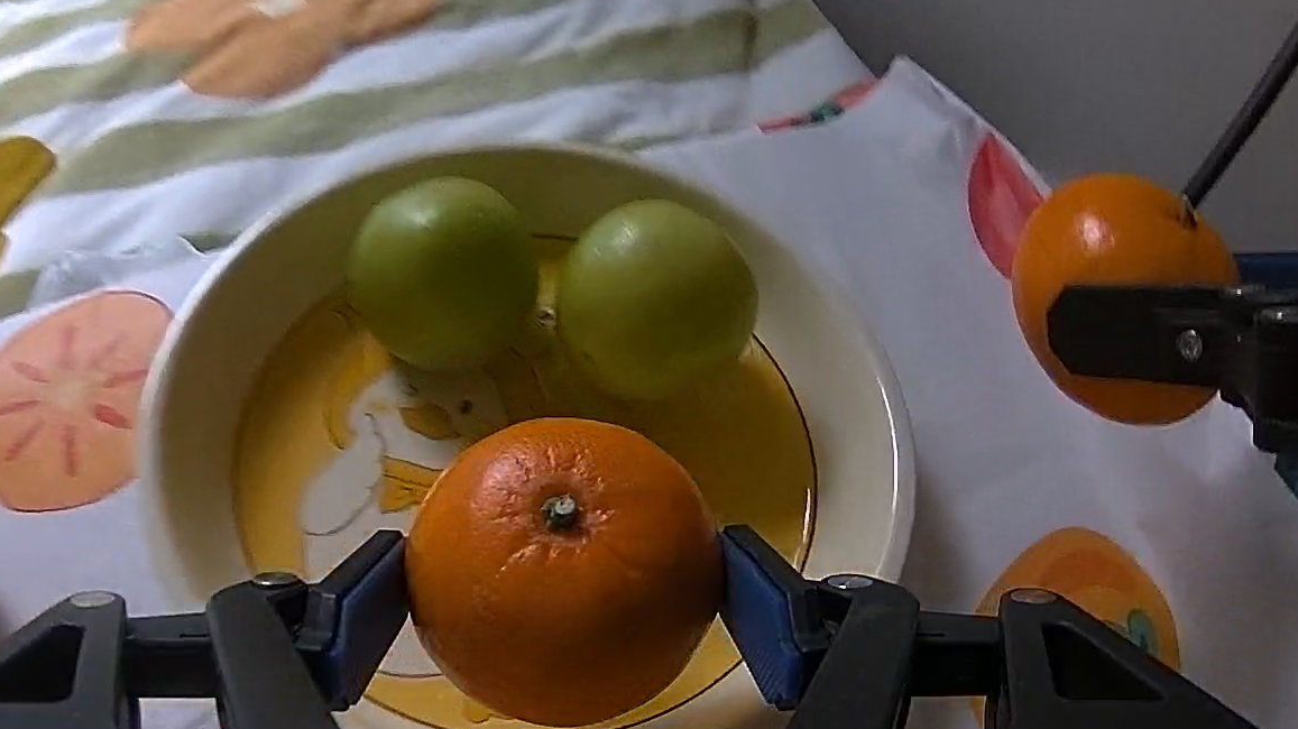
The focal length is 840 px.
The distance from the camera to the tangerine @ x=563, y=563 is 12 centimetres.
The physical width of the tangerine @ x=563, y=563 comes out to 5 centimetres.
